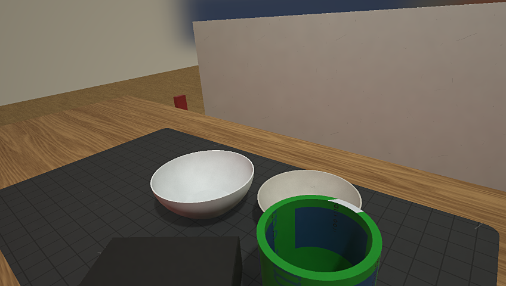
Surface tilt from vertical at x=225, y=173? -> 39°
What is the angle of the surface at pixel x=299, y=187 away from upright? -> 34°
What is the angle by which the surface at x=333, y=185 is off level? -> 60°
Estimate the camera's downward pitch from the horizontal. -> 24°
